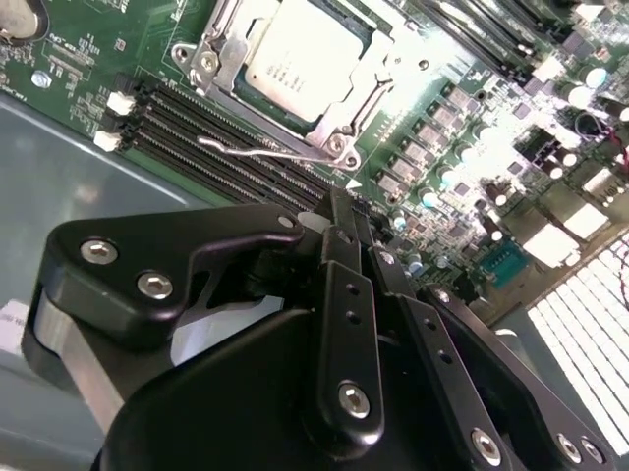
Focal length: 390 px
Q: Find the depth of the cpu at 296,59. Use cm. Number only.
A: 16.8
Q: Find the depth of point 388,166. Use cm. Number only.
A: 19.8
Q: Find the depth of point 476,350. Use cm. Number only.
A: 10.2
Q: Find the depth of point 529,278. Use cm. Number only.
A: 21.1
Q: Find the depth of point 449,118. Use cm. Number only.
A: 18.1
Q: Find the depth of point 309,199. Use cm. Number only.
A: 21.1
